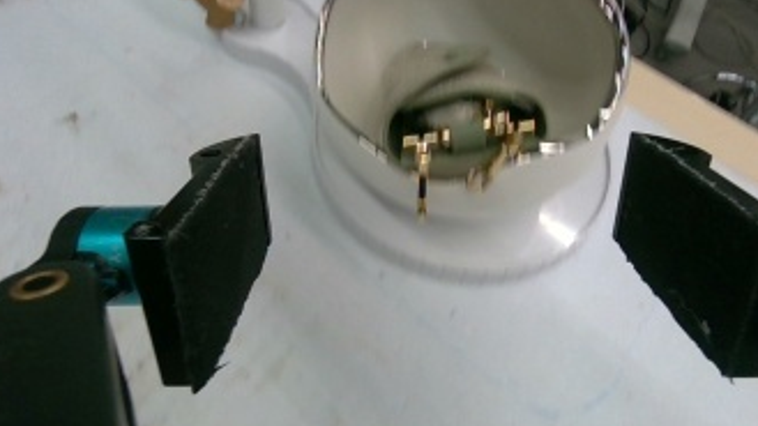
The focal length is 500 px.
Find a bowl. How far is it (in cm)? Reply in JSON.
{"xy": [468, 90], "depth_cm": 17.8}
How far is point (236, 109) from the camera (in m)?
0.285
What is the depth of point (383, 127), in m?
0.191
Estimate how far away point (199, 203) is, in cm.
8.0
